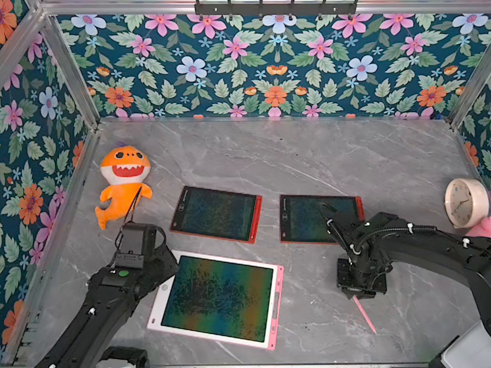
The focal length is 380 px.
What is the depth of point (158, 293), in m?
0.875
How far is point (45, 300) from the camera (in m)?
0.892
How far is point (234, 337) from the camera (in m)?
0.820
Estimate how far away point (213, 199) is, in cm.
103.9
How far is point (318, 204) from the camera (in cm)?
102.9
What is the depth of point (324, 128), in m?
1.210
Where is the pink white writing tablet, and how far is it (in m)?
(236, 300), 0.866 m
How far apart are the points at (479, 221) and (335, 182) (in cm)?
36.0
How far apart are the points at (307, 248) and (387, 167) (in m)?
0.362
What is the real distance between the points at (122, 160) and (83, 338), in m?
0.578
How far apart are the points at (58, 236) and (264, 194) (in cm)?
56.9
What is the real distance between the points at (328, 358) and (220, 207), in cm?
44.0
